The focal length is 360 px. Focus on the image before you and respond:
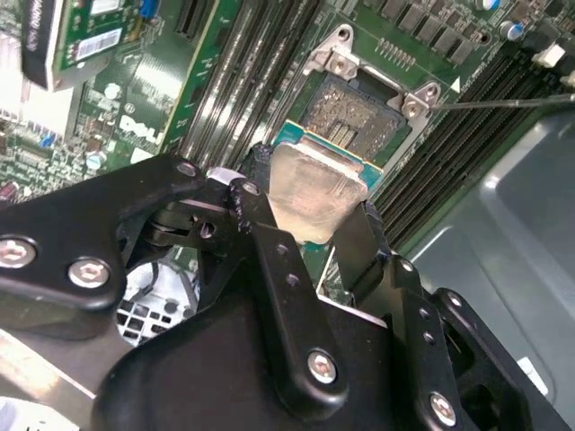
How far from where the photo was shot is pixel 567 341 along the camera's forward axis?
142mm

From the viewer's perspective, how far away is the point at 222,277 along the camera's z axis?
0.318 feet

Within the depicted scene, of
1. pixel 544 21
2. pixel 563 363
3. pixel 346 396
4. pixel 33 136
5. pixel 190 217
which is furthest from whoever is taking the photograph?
pixel 33 136

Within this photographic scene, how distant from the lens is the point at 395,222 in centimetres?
23.4

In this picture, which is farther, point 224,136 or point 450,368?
point 224,136

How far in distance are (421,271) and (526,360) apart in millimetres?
88

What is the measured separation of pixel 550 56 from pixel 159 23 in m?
0.183

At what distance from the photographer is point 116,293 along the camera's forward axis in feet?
0.199

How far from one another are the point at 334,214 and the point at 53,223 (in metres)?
0.108

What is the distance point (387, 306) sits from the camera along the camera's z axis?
0.101m

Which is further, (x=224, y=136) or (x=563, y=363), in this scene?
(x=224, y=136)

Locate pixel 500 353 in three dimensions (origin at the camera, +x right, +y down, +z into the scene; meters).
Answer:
(0.059, 0.038, 0.097)

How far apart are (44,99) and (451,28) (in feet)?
0.676

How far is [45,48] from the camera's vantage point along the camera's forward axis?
11.3cm

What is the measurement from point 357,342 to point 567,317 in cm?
11.9

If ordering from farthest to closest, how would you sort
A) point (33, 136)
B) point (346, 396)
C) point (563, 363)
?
point (33, 136) > point (563, 363) > point (346, 396)

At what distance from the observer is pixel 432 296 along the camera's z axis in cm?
11.4

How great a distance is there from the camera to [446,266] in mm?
217

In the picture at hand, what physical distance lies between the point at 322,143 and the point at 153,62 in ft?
0.346

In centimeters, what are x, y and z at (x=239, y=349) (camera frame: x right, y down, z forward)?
(-0.8, 2.5, 6.5)

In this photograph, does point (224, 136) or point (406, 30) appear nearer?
point (406, 30)

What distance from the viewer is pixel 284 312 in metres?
0.069

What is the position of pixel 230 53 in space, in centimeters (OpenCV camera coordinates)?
(-2.7, -8.0, 17.6)
